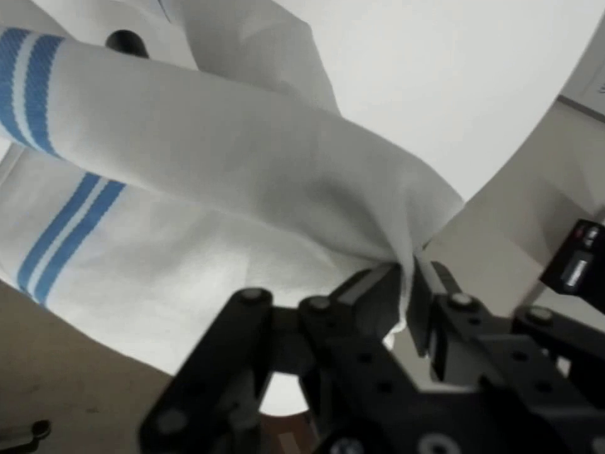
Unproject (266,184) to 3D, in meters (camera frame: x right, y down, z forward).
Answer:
(-0.013, -0.015, 0.161)

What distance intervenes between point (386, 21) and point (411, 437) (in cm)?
54.5

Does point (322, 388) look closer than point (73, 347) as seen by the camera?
Yes

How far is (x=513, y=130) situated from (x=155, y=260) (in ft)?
2.27

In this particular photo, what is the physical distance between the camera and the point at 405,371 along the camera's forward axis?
0.09 m

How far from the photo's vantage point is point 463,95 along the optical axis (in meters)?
0.65

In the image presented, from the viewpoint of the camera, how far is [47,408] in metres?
1.95

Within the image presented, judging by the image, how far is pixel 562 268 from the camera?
1299 mm

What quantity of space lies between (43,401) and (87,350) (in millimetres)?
321

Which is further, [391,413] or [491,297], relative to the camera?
[491,297]

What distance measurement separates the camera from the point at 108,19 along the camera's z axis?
1.438 feet

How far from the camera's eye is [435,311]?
0.430 ft

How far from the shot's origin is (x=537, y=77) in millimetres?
679

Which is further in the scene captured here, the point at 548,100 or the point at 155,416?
the point at 548,100

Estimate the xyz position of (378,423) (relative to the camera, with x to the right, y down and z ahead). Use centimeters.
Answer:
(1.3, 3.3, 7.7)

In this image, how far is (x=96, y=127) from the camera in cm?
16.0

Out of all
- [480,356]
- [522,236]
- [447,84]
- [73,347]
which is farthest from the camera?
[73,347]

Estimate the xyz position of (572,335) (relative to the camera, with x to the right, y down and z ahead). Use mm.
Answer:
(67, 27, 113)

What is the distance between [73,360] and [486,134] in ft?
5.81

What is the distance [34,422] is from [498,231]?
2001 mm

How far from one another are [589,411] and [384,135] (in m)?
0.59

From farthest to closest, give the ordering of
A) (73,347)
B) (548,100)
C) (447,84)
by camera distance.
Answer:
(73,347) → (548,100) → (447,84)

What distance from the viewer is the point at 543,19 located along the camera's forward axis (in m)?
0.62
